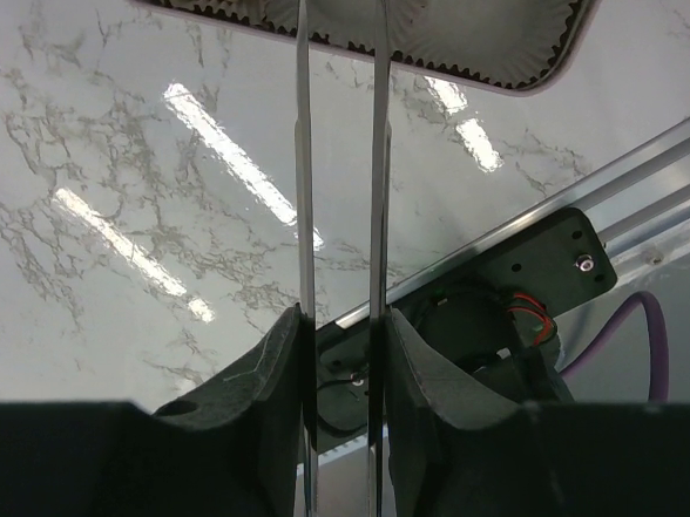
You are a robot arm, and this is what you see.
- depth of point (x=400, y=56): 18.9 cm
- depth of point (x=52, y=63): 22.6 cm
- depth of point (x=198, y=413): 6.8 cm
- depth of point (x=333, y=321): 32.3 cm
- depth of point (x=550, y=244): 28.2 cm
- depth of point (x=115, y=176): 26.0 cm
